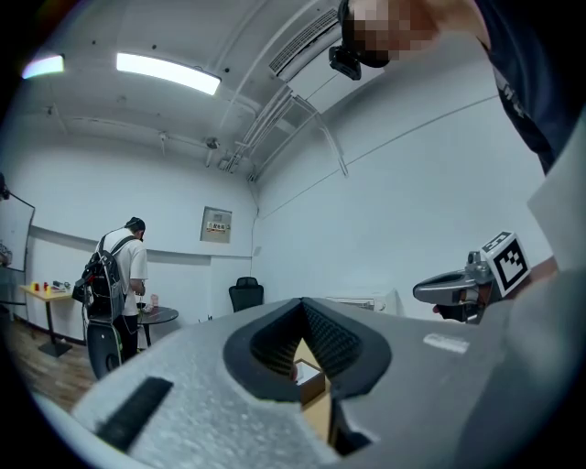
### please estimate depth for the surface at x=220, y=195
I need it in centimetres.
It's roughly 213.0 cm from the lens.

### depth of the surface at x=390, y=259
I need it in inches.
Estimated at 34.5 in.

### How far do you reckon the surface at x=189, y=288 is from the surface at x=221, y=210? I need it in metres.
Looks like 1.289 m.

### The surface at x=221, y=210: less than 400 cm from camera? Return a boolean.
true

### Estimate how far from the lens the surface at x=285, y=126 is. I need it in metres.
About 1.744 m.

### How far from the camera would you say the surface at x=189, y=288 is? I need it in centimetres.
Approximately 157.5 cm.

